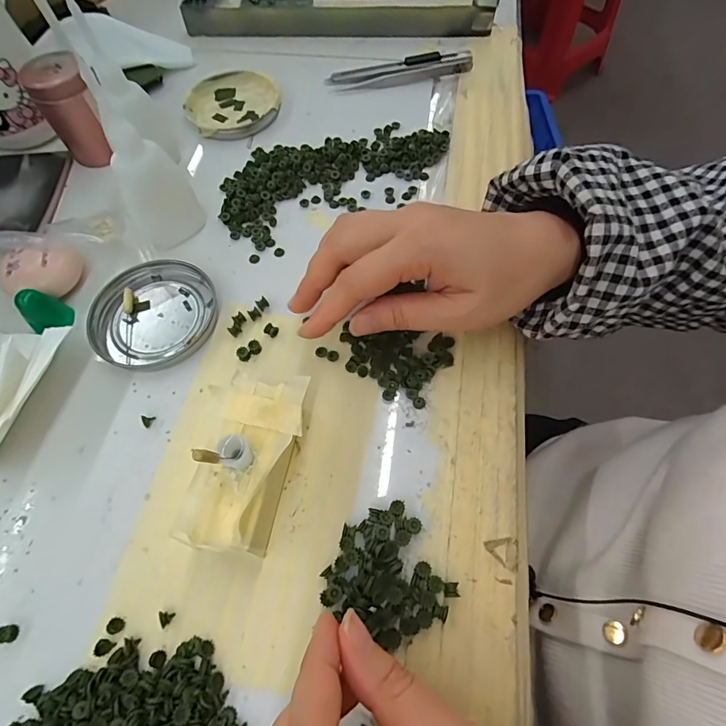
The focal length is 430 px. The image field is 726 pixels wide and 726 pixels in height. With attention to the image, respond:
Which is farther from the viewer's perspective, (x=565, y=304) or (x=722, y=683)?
(x=565, y=304)

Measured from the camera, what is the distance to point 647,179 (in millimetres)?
238

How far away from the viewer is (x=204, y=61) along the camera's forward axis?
1.329ft

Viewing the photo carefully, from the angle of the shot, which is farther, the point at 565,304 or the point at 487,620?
the point at 565,304

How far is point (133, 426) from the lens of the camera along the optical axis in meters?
0.248

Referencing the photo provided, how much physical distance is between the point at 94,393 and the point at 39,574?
0.097m

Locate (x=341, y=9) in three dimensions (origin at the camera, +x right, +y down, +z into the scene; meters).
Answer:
(-0.020, -0.330, 0.401)

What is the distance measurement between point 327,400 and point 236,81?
319 millimetres

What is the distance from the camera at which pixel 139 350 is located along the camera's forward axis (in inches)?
10.62

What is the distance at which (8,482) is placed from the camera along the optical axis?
0.236 meters

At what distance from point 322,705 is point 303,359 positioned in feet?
0.559

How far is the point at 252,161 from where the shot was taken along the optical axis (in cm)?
34.4

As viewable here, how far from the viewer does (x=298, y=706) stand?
135 millimetres

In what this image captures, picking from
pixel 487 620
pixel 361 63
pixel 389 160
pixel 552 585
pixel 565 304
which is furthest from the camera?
pixel 361 63

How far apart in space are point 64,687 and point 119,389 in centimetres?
14.5

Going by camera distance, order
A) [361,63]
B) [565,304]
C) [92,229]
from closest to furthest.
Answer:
[565,304]
[92,229]
[361,63]

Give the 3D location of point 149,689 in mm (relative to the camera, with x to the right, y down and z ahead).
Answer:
(-90, 138, 181)

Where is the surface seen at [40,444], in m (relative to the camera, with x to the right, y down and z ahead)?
(-0.183, 0.046, 0.243)

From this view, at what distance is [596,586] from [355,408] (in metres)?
0.161

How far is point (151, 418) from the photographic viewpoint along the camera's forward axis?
0.249 metres

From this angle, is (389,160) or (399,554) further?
(389,160)

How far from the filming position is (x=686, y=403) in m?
0.504

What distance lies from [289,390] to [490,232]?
0.129m
